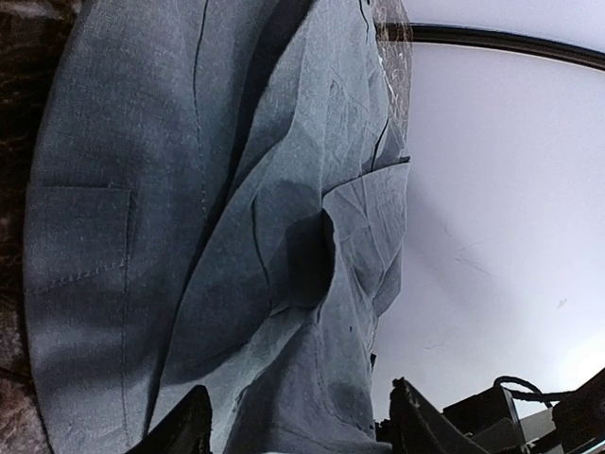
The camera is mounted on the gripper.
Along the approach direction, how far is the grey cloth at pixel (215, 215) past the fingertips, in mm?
46 millimetres ahead.

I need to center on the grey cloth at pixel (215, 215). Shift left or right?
Confirmed: left.

